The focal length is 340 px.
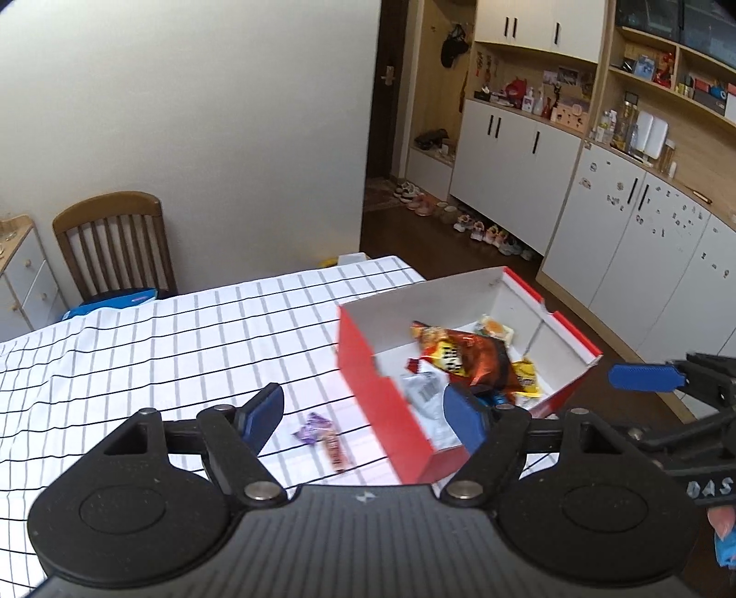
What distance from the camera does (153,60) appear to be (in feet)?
2.225

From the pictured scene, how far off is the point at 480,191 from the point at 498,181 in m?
0.201

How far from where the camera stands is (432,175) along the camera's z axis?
2693mm

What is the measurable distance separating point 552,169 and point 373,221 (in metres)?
1.318

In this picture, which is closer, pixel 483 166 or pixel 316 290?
pixel 316 290

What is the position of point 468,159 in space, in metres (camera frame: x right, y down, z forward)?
(0.751, -1.067, 2.252)

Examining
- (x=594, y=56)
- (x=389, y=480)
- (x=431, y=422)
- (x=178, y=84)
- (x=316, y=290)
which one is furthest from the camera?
(x=594, y=56)

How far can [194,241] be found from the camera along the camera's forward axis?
1.125 meters

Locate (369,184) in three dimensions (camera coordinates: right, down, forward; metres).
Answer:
(0.040, -1.104, 2.968)

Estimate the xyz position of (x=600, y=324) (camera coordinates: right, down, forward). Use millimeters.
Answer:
(1347, 103, 1636)

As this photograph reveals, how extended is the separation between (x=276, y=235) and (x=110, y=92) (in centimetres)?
83.6

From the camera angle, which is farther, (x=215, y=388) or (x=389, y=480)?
(x=215, y=388)

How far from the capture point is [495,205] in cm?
218.0

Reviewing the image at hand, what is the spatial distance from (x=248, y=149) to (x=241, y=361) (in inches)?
33.86

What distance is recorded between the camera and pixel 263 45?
81.5 cm

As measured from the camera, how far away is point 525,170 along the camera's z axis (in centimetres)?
185.1

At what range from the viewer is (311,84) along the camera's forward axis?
3.203 ft

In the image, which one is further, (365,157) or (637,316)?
(637,316)

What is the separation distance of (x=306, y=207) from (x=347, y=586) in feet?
4.333

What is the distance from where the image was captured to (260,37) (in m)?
0.791

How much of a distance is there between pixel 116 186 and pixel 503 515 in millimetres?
1237

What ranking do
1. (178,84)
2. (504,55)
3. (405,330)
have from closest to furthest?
(405,330) < (178,84) < (504,55)

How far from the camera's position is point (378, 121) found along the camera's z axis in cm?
273.8
